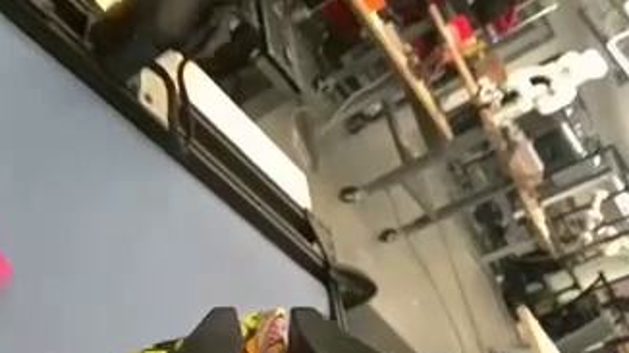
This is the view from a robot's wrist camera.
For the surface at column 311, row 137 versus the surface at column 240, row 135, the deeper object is the surface at column 311, row 137.
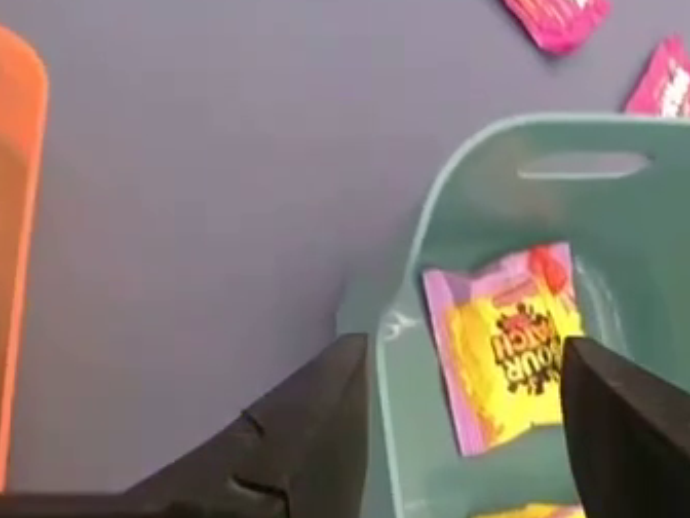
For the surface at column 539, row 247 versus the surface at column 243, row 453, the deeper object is the surface at column 539, row 247.
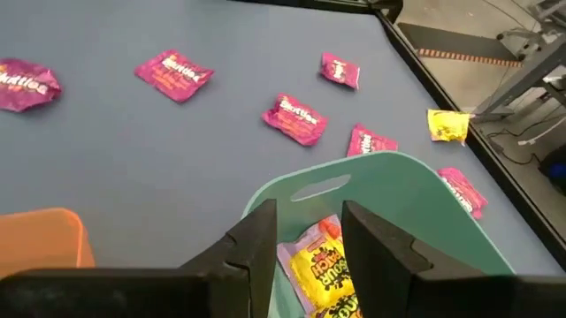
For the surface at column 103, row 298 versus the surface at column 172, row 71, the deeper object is the surface at column 172, row 71.
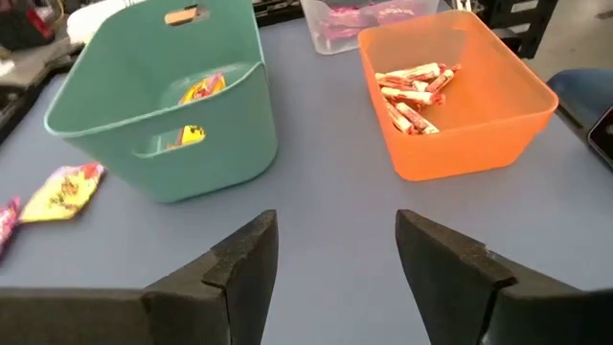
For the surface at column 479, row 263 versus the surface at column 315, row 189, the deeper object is the surface at column 315, row 189.
